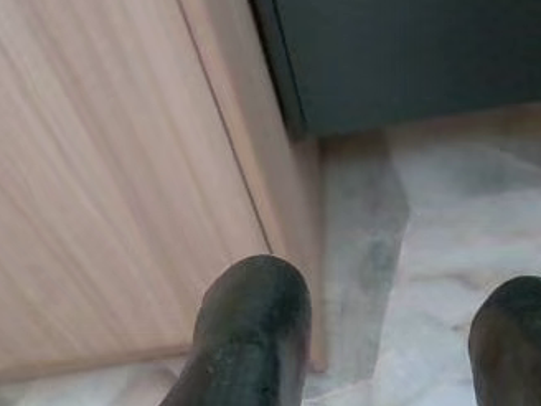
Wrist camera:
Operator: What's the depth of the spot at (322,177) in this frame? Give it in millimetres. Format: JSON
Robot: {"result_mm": 988}
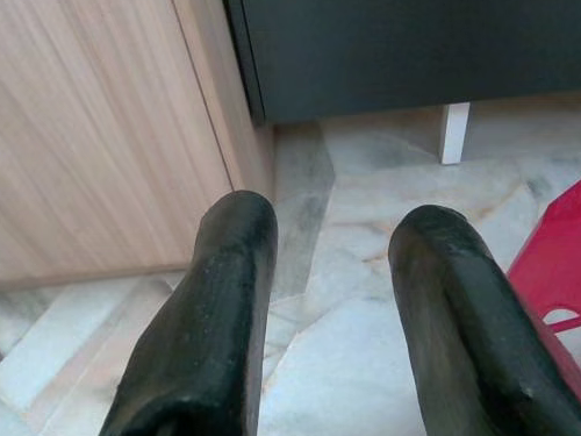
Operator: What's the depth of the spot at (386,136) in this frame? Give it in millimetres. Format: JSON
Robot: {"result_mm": 1032}
